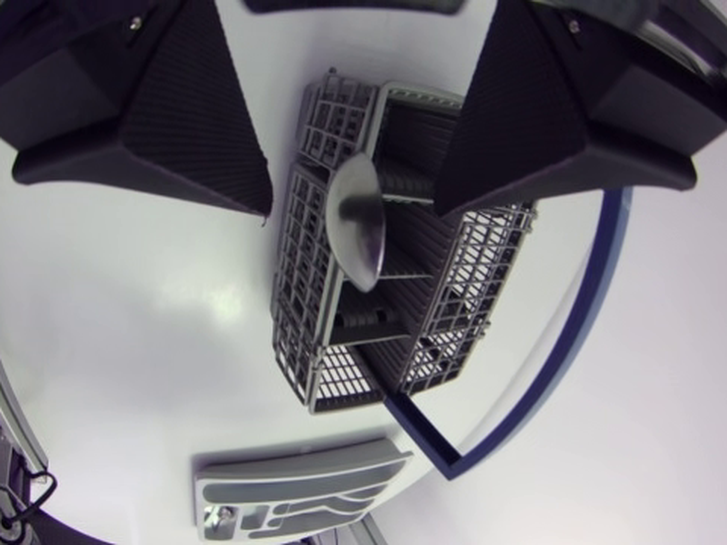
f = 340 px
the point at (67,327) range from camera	21.6 cm
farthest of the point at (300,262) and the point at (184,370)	the point at (184,370)
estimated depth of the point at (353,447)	51.2 cm
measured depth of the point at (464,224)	20.2 cm
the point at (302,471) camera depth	42.3 cm
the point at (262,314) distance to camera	31.4 cm
